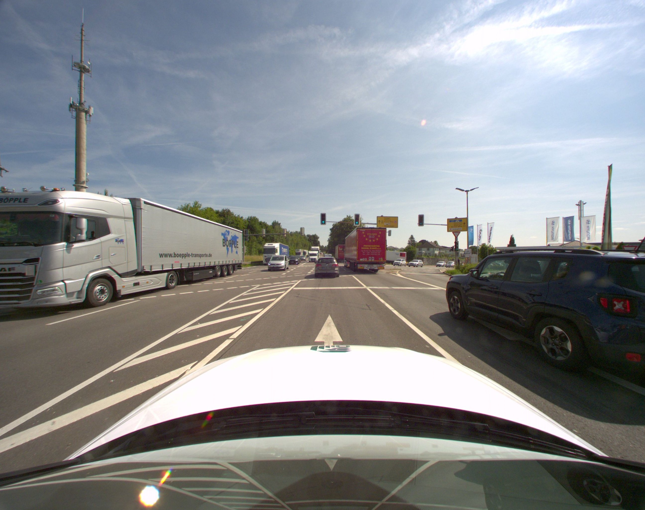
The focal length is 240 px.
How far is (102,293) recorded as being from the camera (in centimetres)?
816

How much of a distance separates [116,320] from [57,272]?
3041mm

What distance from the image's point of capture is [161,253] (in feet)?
36.7

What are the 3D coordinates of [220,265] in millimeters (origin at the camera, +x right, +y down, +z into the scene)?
(-8054, 863, 18209)

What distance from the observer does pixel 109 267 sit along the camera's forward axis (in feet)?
27.8

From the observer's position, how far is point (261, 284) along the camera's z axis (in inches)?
529

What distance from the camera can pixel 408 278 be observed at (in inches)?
671

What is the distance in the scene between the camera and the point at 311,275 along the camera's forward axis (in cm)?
1926

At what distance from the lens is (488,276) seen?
189 inches

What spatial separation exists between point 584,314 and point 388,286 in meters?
9.30

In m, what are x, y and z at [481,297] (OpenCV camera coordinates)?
(3.13, 0.88, 4.90)

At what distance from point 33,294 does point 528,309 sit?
40.0 ft

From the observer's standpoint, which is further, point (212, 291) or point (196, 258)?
point (196, 258)

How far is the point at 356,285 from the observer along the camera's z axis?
1238cm

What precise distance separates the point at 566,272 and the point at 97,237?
11.6m

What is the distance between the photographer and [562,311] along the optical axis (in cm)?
312

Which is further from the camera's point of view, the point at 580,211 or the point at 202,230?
the point at 580,211

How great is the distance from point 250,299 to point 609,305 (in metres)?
8.42

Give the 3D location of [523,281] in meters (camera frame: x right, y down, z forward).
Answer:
(3.24, 0.45, 3.98)

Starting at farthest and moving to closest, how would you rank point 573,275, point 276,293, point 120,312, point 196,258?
point 196,258 > point 276,293 > point 120,312 > point 573,275

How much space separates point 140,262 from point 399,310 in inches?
407

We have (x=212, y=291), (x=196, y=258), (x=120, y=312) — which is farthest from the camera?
(x=196, y=258)

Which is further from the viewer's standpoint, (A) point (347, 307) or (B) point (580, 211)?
(B) point (580, 211)
